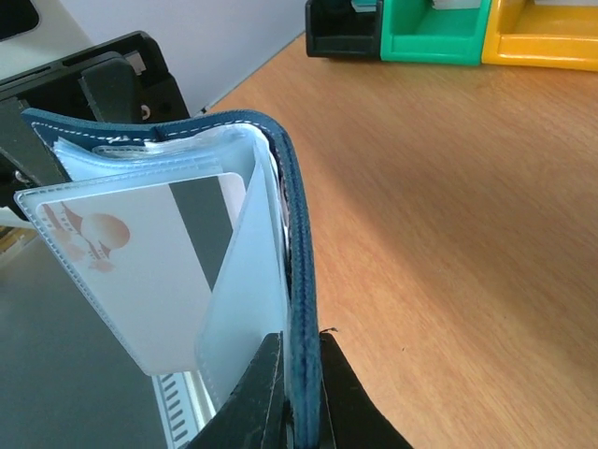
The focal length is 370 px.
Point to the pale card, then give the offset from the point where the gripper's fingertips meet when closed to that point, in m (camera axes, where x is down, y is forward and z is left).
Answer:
[130, 253], offset (-0.023, 0.032, 0.058)

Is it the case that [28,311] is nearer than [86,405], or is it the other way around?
[86,405]

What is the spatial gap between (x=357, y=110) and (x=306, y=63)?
15.2 cm

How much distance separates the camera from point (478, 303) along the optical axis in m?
0.319

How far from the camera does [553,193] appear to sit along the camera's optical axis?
33.1cm

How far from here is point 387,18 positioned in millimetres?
434

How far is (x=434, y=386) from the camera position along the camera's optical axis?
1.003 ft

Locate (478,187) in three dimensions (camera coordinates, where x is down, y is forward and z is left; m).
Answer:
(-0.034, 0.364, -0.182)

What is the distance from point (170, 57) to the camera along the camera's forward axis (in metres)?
0.620

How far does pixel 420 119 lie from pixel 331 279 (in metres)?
0.215

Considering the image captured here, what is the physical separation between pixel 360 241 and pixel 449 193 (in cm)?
10.4

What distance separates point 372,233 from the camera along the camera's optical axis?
0.393m

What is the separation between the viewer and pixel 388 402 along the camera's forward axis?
0.316 meters

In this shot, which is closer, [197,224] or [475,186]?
[197,224]

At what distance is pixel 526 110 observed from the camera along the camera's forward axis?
37.6 centimetres

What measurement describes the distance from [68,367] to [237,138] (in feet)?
1.805

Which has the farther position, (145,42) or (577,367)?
(577,367)

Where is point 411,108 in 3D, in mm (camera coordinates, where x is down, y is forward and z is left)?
(-137, 442, -139)
